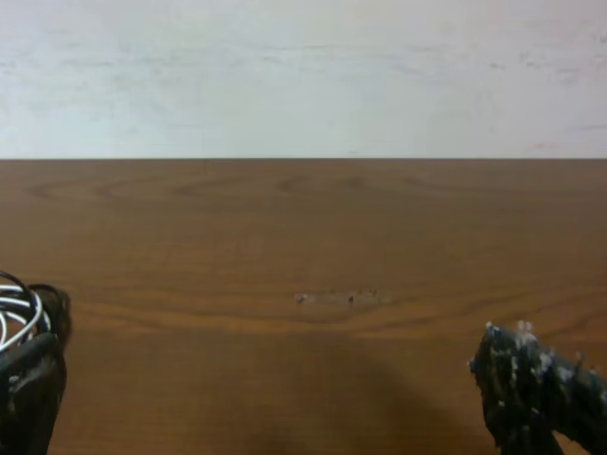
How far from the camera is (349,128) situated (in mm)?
580

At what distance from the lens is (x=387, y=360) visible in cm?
29.0

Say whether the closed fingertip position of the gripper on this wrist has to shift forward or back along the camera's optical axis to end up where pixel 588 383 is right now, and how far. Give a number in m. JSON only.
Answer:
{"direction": "back", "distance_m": 0.023}

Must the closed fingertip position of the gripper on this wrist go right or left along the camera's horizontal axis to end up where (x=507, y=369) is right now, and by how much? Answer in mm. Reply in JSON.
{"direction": "right", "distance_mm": 51}

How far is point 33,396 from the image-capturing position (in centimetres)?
7.7

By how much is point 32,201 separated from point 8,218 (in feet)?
0.13

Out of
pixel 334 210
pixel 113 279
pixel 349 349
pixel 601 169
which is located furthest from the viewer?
pixel 601 169

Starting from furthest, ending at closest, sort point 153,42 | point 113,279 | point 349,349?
point 153,42 → point 113,279 → point 349,349

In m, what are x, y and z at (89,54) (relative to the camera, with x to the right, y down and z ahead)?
(-0.285, -0.230, 0.515)

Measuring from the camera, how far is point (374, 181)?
1.762 feet

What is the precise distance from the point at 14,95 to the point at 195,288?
1.434 ft

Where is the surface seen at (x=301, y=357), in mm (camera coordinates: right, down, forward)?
(-2, 91, 290)

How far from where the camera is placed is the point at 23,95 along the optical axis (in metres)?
0.54

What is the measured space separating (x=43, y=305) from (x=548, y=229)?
48.0 cm

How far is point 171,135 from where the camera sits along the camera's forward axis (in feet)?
1.88

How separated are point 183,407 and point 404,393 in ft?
0.46

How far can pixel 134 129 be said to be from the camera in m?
0.57

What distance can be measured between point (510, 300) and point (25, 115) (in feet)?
2.10

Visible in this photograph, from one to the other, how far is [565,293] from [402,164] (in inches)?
10.91

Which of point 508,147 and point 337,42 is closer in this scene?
point 337,42

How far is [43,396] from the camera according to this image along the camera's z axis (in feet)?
0.26

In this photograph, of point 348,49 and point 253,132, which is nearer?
point 348,49

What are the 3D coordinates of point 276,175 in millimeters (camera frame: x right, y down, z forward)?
(-37, -70, 548)

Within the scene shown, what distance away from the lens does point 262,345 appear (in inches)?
11.73

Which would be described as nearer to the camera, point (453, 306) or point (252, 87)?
point (453, 306)

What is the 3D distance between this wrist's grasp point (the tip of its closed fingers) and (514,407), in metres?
0.05

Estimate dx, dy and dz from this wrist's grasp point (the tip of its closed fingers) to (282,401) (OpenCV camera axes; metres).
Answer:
(-0.003, 0.076, 0.165)
